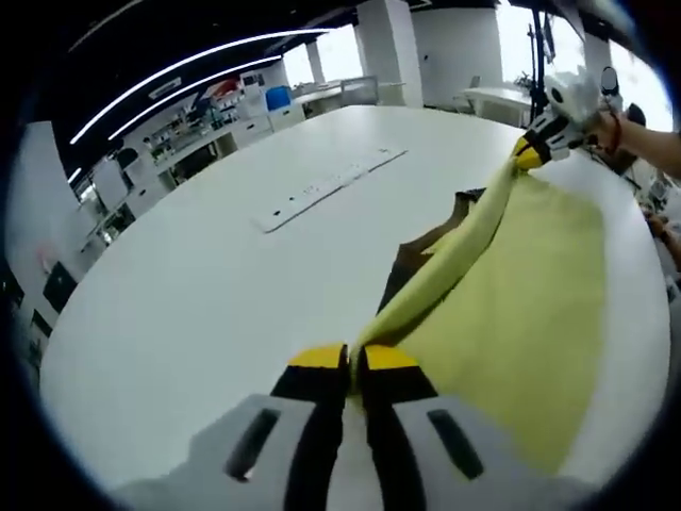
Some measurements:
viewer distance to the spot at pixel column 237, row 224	302 mm
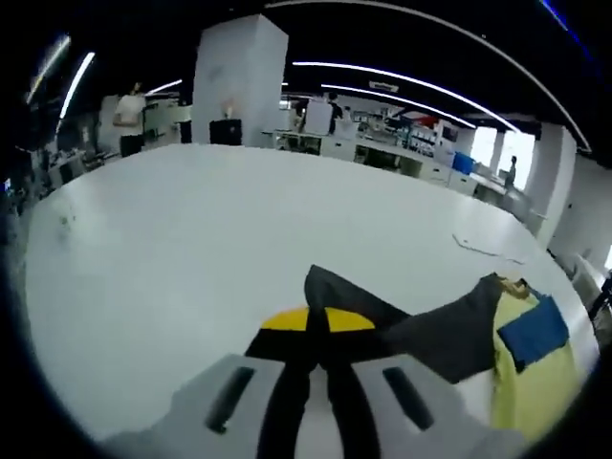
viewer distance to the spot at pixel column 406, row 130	4954 mm
